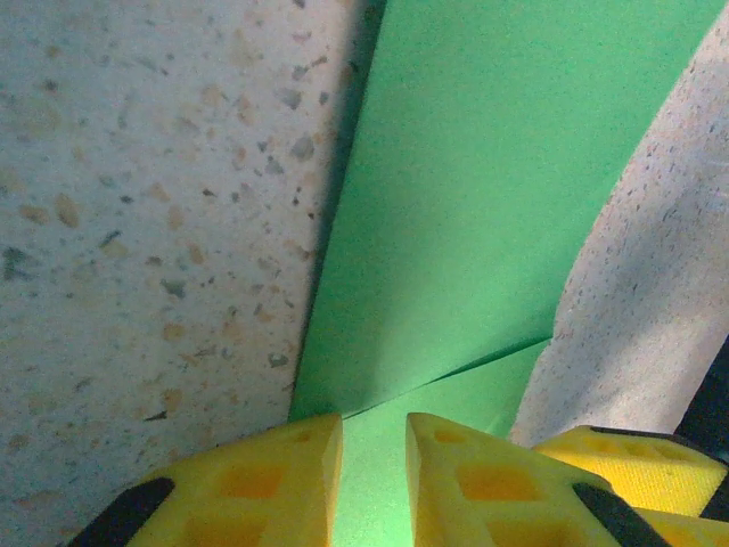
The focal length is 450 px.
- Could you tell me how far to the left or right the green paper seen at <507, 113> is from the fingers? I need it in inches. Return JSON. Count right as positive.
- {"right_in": 1.1}
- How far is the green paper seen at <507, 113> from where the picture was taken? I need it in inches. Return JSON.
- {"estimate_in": 3.5}
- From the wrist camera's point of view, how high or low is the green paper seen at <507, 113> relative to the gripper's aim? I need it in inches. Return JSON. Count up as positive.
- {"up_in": 2.4}
